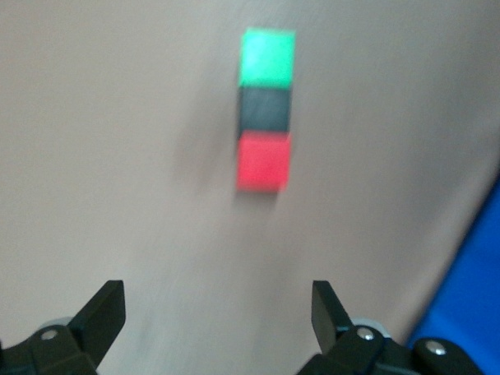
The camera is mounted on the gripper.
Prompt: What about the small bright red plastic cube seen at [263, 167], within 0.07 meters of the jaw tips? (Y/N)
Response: N

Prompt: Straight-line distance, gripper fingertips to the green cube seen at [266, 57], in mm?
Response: Around 164 millimeters, I'd say.

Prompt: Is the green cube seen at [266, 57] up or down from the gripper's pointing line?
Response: It's up.

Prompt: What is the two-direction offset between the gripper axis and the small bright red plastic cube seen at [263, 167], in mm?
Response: You'd move 27 millimeters right and 67 millimeters up.

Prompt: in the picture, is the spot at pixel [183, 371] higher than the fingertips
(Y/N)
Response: N.

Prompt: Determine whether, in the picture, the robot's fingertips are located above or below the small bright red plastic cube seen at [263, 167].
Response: In the picture, the robot's fingertips are below the small bright red plastic cube seen at [263, 167].

